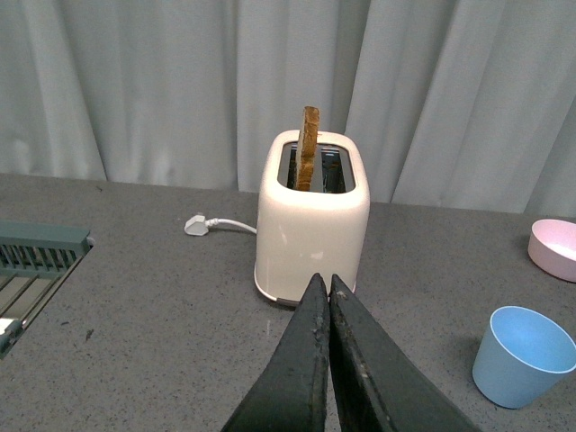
### What's the straight distance from the spot at pixel (505, 66) over to the spot at pixel (246, 58)?
Options: 0.892m | 0.417m | 4.075m | 1.906m
0.417m

### how far away is the spot at pixel (439, 147) from the camera in this shot
Options: 1.341m | 0.635m
0.635m

### Looking at this photo, is the spot at pixel (246, 58) farther from the camera than the spot at pixel (382, 287)?
Options: No | Yes
Yes

### From this vantage point, how far off is the spot at pixel (288, 160)?
Options: 0.471m | 0.318m | 0.699m
0.471m

### From where this photo was taken, how far away is the spot at pixel (505, 66)?
Options: 0.229m | 0.890m | 0.566m | 0.360m
0.566m

